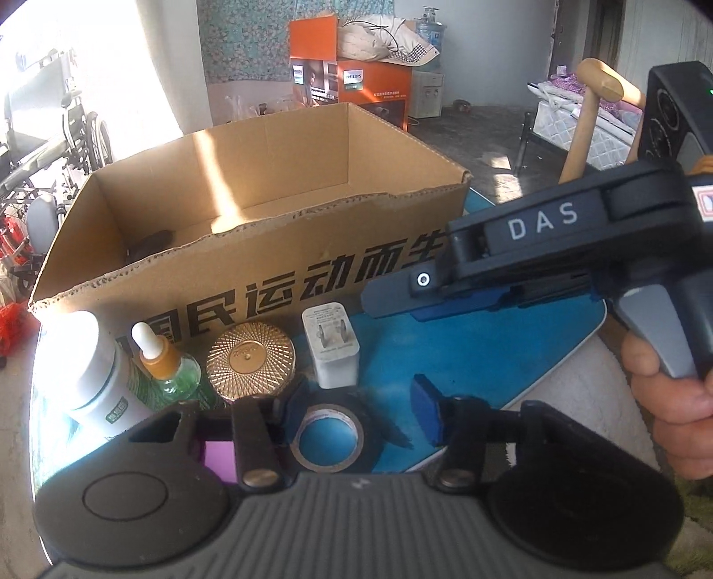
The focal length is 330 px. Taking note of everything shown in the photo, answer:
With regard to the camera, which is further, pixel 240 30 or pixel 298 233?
pixel 240 30

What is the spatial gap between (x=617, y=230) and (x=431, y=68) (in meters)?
2.509

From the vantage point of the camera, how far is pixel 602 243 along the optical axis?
0.074 metres

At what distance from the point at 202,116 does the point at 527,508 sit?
1.508 metres

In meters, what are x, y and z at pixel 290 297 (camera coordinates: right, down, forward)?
(-0.048, -0.005, 0.229)

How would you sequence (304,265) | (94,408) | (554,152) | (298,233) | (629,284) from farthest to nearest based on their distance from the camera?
1. (554,152)
2. (304,265)
3. (298,233)
4. (94,408)
5. (629,284)

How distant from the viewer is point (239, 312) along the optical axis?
0.216 m

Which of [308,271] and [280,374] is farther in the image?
[308,271]

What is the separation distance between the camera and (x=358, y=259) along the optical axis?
9.07 inches

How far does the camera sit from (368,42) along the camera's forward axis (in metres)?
1.102

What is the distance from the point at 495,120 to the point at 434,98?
24.34 inches

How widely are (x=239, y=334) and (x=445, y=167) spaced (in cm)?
19.6

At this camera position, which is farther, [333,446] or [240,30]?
[240,30]

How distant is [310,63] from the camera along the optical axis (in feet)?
4.160

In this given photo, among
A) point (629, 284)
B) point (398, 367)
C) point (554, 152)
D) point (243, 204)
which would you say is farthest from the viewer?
point (554, 152)

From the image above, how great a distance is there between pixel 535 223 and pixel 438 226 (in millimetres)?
157

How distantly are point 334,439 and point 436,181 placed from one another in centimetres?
21.3

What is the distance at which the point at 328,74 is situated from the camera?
1221 millimetres

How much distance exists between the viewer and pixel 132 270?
0.153 metres

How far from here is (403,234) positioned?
23.2 cm

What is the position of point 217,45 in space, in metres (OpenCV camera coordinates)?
(-0.808, -1.473, 1.330)

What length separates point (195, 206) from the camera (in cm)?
35.8

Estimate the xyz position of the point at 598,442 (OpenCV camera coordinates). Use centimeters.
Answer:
(6.0, 3.4, 6.2)
